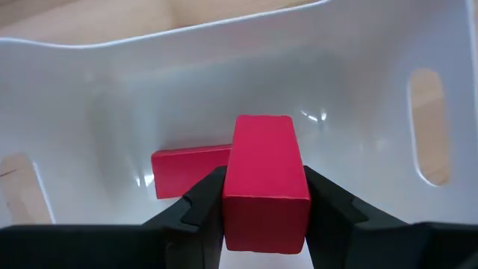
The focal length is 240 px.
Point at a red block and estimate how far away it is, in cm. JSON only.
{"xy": [266, 197], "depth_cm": 7.7}
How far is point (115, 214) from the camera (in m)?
0.170
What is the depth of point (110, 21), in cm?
15.7
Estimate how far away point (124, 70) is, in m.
0.160
